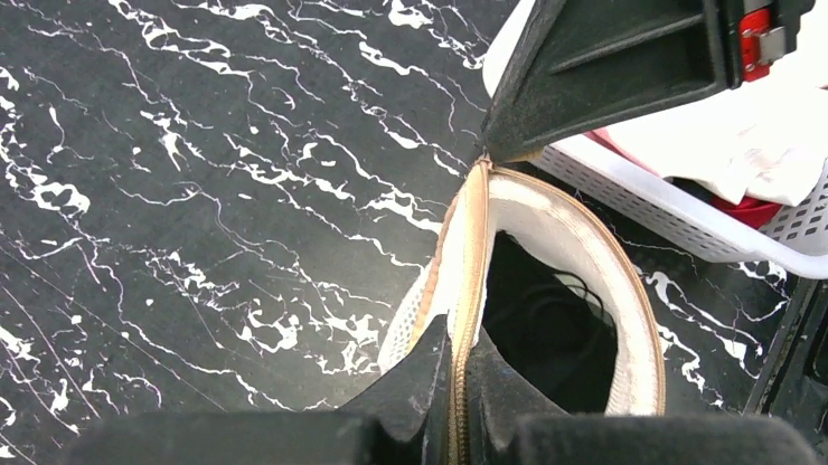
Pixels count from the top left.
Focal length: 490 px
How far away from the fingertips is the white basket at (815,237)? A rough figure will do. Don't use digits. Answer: eleven inches
